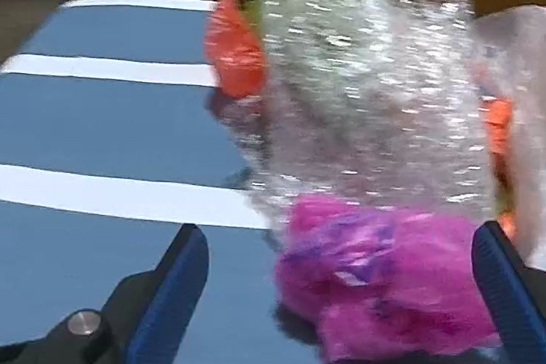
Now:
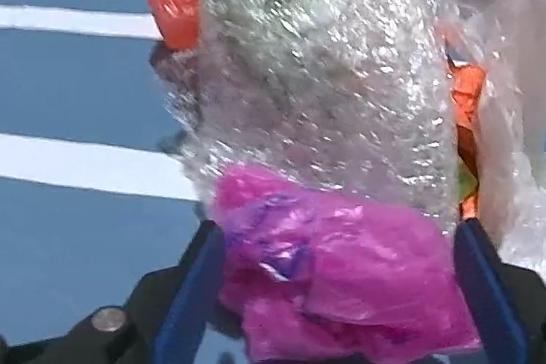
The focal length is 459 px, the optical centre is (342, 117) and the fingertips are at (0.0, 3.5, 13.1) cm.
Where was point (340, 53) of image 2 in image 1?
[391, 94]
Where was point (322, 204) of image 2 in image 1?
[392, 217]
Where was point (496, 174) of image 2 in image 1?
[528, 188]
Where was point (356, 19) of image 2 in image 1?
[401, 64]
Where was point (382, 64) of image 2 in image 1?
[426, 102]
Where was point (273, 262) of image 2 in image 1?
[349, 269]
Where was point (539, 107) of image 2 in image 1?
out of view
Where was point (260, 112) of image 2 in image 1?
[321, 148]
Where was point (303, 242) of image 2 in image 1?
[374, 251]
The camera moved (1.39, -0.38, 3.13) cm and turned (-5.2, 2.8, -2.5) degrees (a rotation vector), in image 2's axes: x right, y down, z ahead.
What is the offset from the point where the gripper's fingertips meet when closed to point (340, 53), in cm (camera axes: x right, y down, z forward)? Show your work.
Same point in image 1: (391, 94)
Lens distortion: small
With the camera's turn undone = (391, 94) rotated by (5.2, -2.8, 2.5) degrees = (371, 54)
Disparity in x = 371 - 340 = 31 px
Pixels from centre = 371 - 342 = 29 px
Depth = (focal length * move right - pixels from centre * move ahead) / disparity = (459 * 1.39 - 29 * 3.13) / 31 = (638.01 - 90.77) / 31 = 547.24 / 31 = 17.7 cm
Right of the camera = (x - centre x) * depth / focal length = (340 - 342) * 17.7 / 459 = -0.1 cm
Down from the camera = (y - centre y) * depth / focal length = (53 - 117) * 17.7 / 459 = -2.5 cm
Offset = (right, down, depth) - fingertips = (-0.1, -2.5, 17.7) - (0.0, 3.5, 13.1) = (-0.1, -6.0, 4.6) cm
Would the fingertips close on that exact spot? no
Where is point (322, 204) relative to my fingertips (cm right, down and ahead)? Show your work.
Same point in image 1: (392, 217)
Lens distortion: small
With the camera's turn undone = (392, 217) rotated by (5.2, -2.8, 2.5) degrees = (365, 175)
Disparity in x = 365 - 322 = 43 px
Pixels from centre = 365 - 342 = 23 px
Depth = (focal length * move right - pixels from centre * move ahead) / disparity = (459 * 1.39 - 23 * 3.13) / 43 = (638.01 - 71.99) / 43 = 566.02 / 43 = 13.2 cm
Right of the camera = (x - centre x) * depth / focal length = (322 - 342) * 13.2 / 459 = -0.6 cm
Down from the camera = (y - centre y) * depth / focal length = (204 - 117) * 13.2 / 459 = 2.5 cm
Offset = (right, down, depth) - fingertips = (-0.6, 2.5, 13.2) - (0.0, 3.5, 13.1) = (-0.6, -1.0, 0.1) cm
Would the fingertips close on that exact spot? yes
